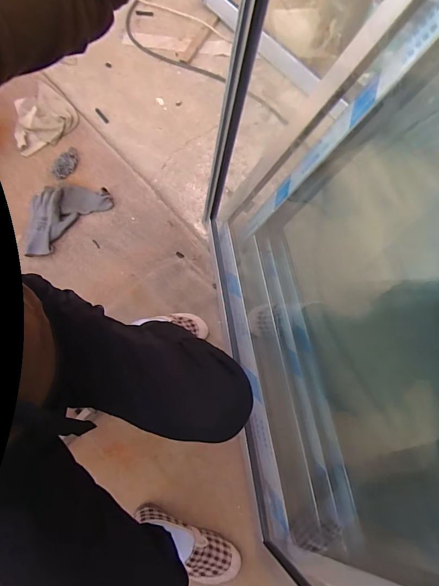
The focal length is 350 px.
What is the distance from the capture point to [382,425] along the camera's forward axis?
0.95m

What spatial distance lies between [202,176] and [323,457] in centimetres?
88.8

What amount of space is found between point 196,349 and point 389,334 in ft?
2.54

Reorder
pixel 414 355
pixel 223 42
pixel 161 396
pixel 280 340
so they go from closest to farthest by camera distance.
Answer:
pixel 161 396
pixel 280 340
pixel 414 355
pixel 223 42

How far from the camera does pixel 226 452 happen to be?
88.2 centimetres

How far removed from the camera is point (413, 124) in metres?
1.07

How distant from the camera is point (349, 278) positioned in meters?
1.11

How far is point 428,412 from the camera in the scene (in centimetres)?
96.7

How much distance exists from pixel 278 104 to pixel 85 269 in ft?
2.89

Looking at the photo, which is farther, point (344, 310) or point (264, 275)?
point (344, 310)

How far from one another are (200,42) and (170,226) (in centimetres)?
78.8

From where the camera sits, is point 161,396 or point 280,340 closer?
point 161,396

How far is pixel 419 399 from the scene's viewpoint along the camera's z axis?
983 mm

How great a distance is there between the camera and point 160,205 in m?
1.11

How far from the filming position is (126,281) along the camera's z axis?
3.334 ft

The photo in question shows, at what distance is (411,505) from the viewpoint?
84.9cm

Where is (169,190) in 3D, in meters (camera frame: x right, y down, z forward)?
(-0.161, -0.329, 1.128)

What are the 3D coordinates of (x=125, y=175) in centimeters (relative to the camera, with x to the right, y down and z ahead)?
(-30.5, -37.9, 113.8)

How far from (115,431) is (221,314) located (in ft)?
1.34

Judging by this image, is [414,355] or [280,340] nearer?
[280,340]

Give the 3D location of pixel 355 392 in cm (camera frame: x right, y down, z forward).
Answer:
(39.5, 29.0, 102.3)

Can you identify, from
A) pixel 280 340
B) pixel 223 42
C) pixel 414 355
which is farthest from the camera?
pixel 223 42

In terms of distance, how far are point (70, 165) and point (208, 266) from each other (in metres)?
0.57
